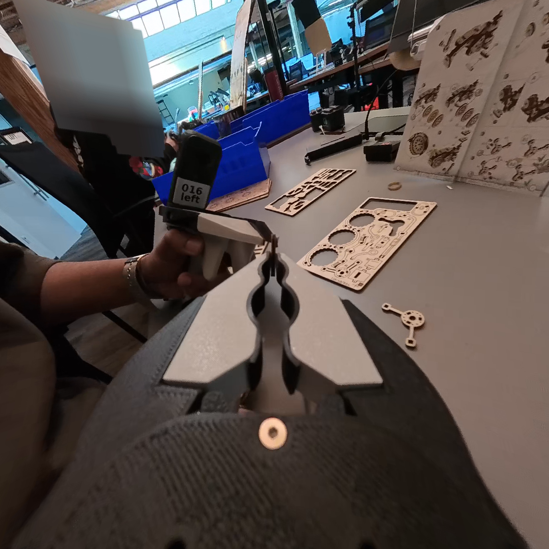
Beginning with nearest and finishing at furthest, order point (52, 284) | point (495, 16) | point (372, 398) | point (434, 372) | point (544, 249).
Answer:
point (372, 398) < point (434, 372) < point (544, 249) < point (495, 16) < point (52, 284)

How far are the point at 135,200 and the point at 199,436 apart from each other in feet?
4.302

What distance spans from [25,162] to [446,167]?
1.364m

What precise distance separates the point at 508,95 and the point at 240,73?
4.151ft

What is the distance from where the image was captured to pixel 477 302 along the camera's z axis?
17.6cm

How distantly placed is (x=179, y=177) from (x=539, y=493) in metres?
0.345

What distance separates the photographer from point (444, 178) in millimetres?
307

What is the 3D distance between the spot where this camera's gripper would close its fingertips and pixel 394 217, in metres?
0.207

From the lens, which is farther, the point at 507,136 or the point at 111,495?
the point at 507,136

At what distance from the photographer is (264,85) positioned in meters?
4.369

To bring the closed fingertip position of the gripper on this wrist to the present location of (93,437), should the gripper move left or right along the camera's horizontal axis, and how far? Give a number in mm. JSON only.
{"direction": "left", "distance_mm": 41}

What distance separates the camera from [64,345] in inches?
13.42

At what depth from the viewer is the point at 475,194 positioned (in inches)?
10.61

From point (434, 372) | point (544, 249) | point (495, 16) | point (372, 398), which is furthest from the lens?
point (495, 16)

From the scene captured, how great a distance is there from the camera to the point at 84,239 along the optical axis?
408.0 cm

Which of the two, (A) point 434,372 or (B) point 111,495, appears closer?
(B) point 111,495

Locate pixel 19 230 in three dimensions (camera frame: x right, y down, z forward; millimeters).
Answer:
(-3595, -614, 3245)

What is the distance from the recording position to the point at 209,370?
0.219 feet

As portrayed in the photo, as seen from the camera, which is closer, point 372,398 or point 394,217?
point 372,398

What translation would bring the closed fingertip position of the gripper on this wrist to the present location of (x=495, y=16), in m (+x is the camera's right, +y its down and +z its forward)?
(0.217, -0.238, 0.073)

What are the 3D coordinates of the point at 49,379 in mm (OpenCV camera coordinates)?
(-206, 96, 211)

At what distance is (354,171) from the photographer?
0.433 m

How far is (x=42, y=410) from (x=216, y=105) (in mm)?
5979

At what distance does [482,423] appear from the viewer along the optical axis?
127mm

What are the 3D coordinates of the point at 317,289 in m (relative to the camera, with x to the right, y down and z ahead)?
(0.019, 0.007, 0.100)

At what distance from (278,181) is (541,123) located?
41.7 cm

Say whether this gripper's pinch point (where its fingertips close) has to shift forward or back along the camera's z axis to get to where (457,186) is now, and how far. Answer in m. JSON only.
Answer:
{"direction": "forward", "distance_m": 0.139}
